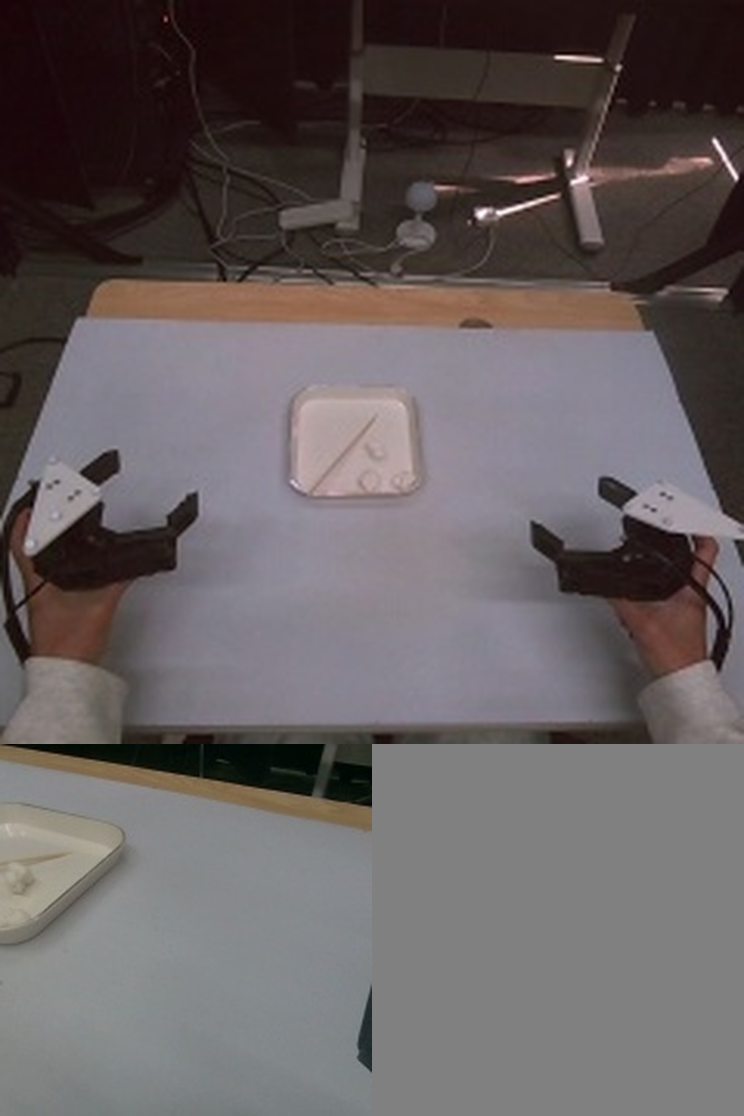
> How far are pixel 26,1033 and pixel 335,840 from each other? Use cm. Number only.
29.0
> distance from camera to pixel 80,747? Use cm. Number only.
155.0
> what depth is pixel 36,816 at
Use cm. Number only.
36.3
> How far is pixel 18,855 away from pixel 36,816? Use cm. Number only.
5.0
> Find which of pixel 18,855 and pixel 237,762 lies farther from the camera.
pixel 237,762
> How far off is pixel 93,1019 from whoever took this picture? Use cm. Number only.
21.2
